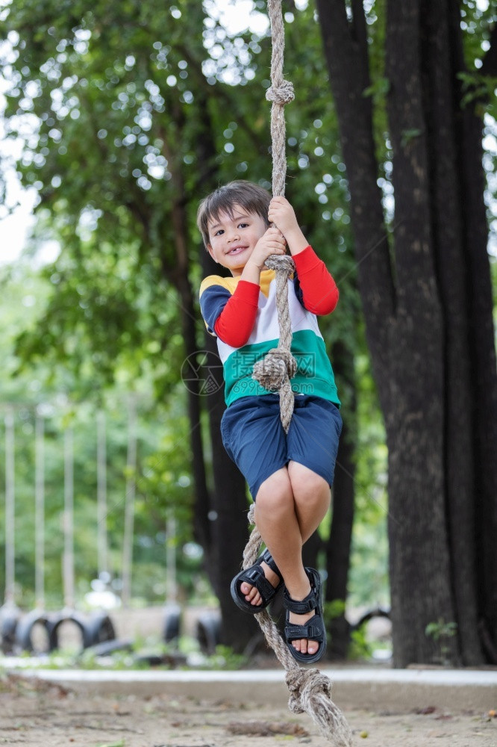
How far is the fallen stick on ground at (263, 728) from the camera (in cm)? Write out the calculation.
Endpoints: (226, 727), (305, 729)
Actual size: about 33.6 cm
Size in the image = sqrt((305 - 226)^2 + (729 - 727)^2) = 79 px
Focal length: about 1750 px
Distance from the camera = focal length * actual size / size in the image = 1750 * 33.6 / 79 = 744.3 cm
